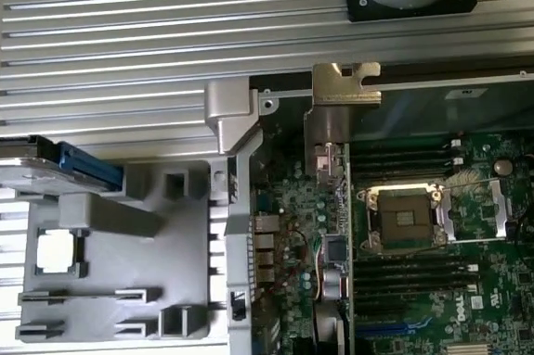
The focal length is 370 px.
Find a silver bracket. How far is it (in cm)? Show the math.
Pixel: (232, 106)
Edges: (231, 78), (234, 152)
Size in pixels = √((234 - 231)² + (152 - 78)²) = 74 px
Actual size ≈ 5.5 cm
Distance from the camera = focal length × actual size / size in pixels = 370 × 5.5 / 74 = 27.5 cm
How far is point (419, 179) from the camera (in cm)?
40.6
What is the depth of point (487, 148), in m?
0.408
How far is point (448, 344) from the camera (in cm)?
38.1
